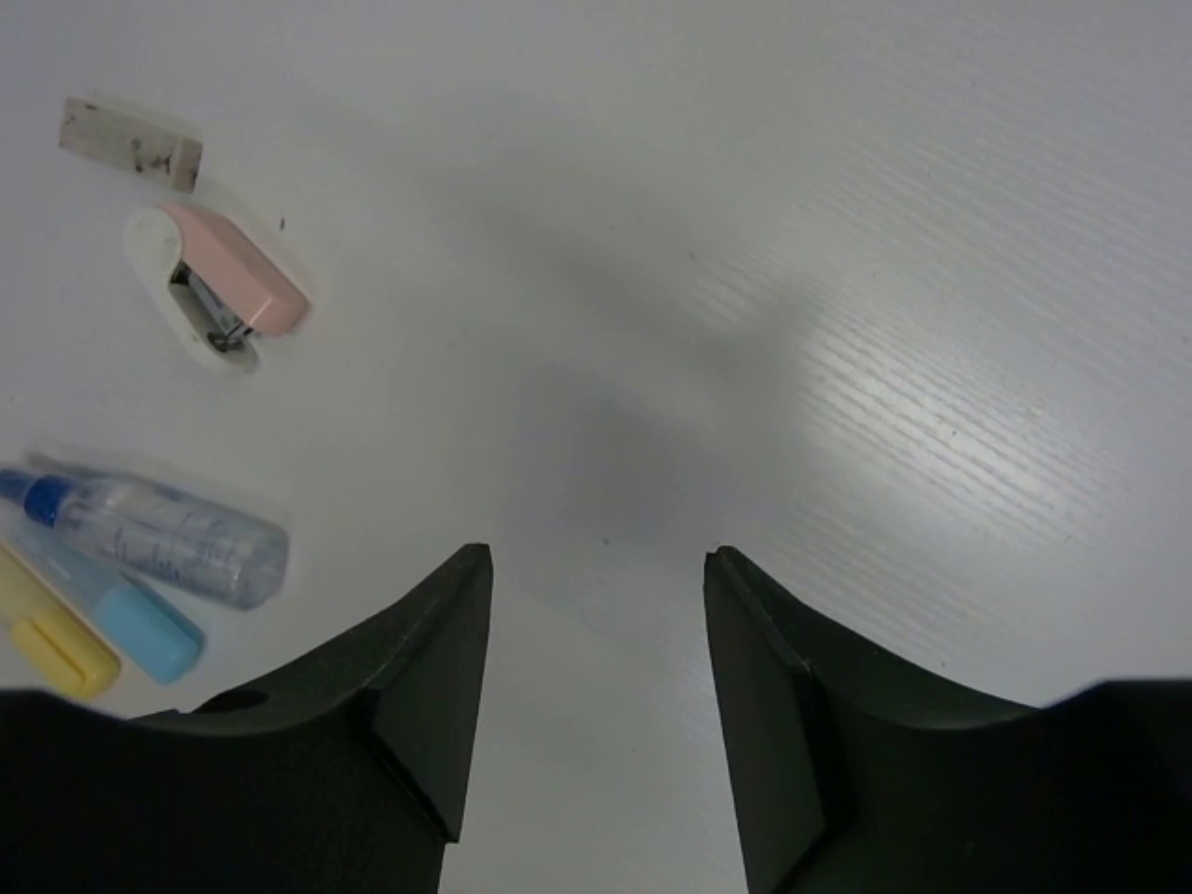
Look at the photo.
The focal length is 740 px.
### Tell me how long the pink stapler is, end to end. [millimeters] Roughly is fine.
It's 62 millimetres long.

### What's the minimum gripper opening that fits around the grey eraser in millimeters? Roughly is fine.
Around 22 millimetres, I'd say.

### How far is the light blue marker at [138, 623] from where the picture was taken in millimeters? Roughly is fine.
311 millimetres, roughly.

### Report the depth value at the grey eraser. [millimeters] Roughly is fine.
The grey eraser sits about 285 millimetres away.

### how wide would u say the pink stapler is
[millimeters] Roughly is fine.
42 millimetres

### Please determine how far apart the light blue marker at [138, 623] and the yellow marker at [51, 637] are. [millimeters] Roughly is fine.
Straight line: 51 millimetres.

